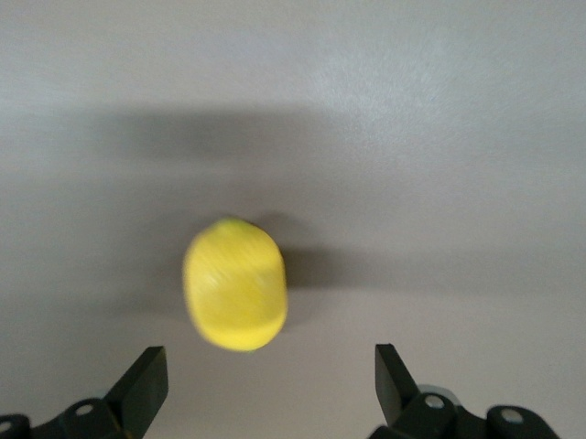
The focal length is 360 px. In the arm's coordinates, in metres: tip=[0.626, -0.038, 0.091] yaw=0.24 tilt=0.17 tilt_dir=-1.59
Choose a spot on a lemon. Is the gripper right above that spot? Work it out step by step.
Lemon: at (234, 287)
Where the gripper would land: (280, 293)
Error right in the picture ~ -0.026 m
Error up in the picture ~ 0.009 m
Picture right, in the arm's axes = (cos(yaw), sin(yaw)) = (cos(0.24), sin(0.24)) = (0.971, 0.238)
Picture up, in the arm's axes = (-sin(yaw), cos(yaw)) = (-0.238, 0.971)
Move = error right * picture right + error up * picture up = -0.026 * (0.971, 0.238) + 0.009 * (-0.238, 0.971) = (-0.027, 0.003) m
New position = tip + move = (0.626, -0.038) + (-0.027, 0.003) = (0.599, -0.035) m
Distance to move = sqrt((-0.027)**2 + 0.003**2) = 0.027 m
Lined up (within 0.02 m)? 0.027 >= 0.02, so no
